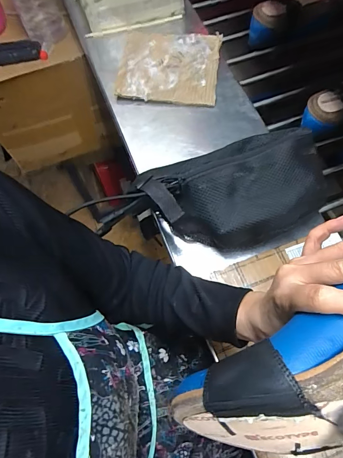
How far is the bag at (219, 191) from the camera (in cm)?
46.1
